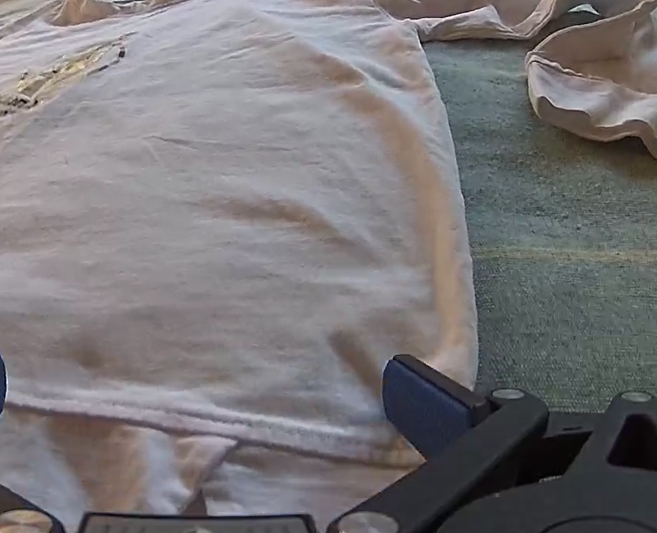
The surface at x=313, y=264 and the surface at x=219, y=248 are 0.03 metres apart.
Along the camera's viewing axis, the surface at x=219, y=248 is 0.20 metres out.
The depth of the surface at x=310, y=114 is 0.27 metres.
